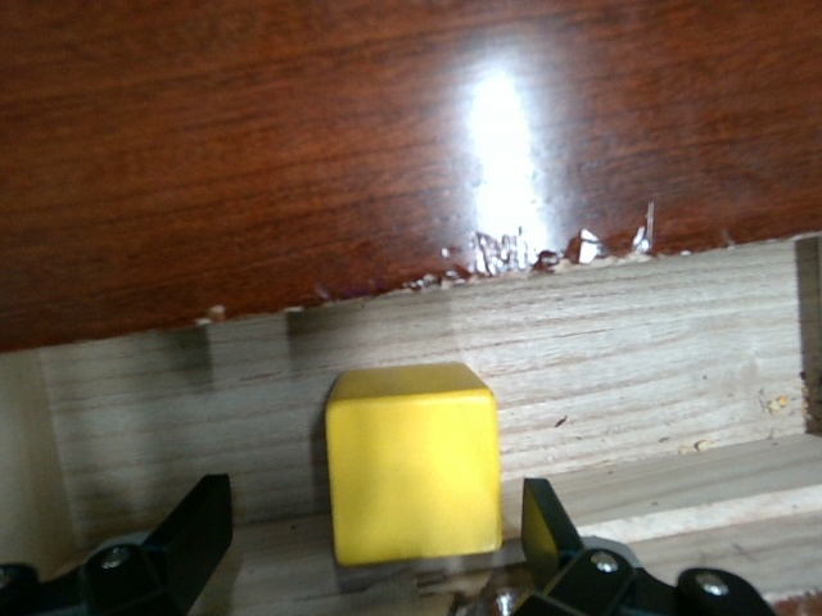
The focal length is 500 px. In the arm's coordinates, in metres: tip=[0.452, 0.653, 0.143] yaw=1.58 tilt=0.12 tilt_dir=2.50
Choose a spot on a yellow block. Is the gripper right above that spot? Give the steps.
Yellow block: at (412, 461)
Where the gripper would land: (381, 490)
Offset right in the picture ≈ 0.009 m
Offset up in the picture ≈ 0.016 m
Picture right, in the arm's axes = (cos(yaw), sin(yaw)) = (cos(1.58), sin(1.58)) = (-0.009, 1.000)
Picture up, in the arm's axes = (-sin(yaw), cos(yaw)) = (-1.000, -0.009)
Move = offset right * picture right + offset up * picture up = 0.009 * (-0.009, 1.000) + 0.016 * (-1.000, -0.009) = (-0.016, 0.009) m
Target = tip + move = (0.452, 0.653) + (-0.016, 0.009) = (0.436, 0.662) m
Distance to move = sqrt((-0.016)^2 + 0.009^2) = 0.018 m
Lined up (within 0.02 m)? 0.018 < 0.02, so yes
